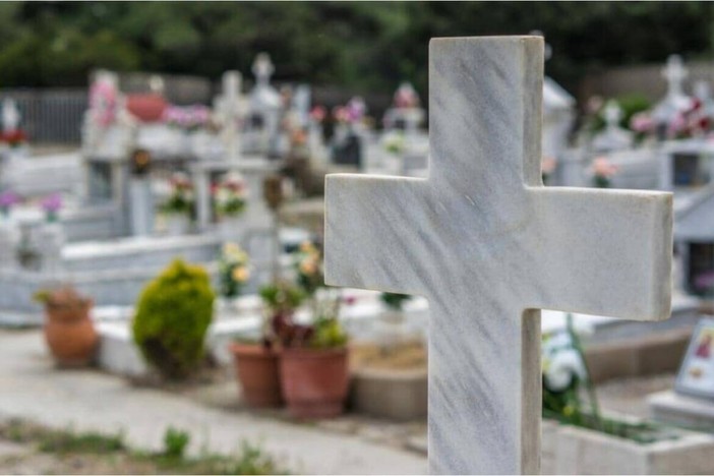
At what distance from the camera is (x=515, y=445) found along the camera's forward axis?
9.95 ft

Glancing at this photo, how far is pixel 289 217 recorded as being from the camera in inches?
816

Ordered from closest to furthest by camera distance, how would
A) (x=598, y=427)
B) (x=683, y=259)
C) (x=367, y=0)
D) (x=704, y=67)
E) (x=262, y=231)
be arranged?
(x=598, y=427) → (x=683, y=259) → (x=262, y=231) → (x=704, y=67) → (x=367, y=0)

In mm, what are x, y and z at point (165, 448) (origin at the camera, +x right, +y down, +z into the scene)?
(-1169, 1281, 7898)

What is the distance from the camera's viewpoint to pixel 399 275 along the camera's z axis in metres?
3.27

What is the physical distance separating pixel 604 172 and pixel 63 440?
8109 mm

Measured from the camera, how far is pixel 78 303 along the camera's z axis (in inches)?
447

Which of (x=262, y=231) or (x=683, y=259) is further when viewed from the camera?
(x=262, y=231)

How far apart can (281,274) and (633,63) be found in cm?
2820

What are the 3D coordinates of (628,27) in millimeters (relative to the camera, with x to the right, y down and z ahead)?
(8112, -6285, 38750)

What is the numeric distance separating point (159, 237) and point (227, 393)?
27.8 ft

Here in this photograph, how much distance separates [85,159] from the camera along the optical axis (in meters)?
21.3

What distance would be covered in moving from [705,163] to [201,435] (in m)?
9.89

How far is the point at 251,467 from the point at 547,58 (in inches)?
1125

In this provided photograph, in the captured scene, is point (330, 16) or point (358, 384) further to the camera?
point (330, 16)

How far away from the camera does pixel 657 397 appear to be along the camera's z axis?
7387 mm

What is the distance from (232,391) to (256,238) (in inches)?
230

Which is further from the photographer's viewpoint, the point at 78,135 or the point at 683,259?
the point at 78,135

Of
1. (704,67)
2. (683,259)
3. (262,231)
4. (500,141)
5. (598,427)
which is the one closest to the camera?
(500,141)

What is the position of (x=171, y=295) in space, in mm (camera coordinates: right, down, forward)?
(-1460, 452, 10188)

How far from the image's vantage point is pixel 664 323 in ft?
39.3

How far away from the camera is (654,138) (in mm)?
24922

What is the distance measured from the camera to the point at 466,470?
3.16 meters
